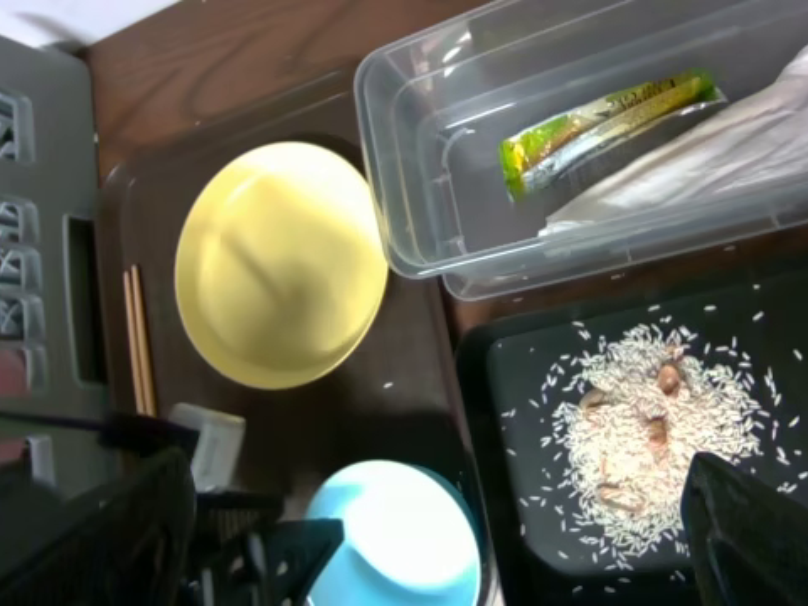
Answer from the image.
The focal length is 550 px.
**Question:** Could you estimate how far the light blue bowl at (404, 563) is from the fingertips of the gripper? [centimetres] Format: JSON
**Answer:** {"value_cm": 30.5}

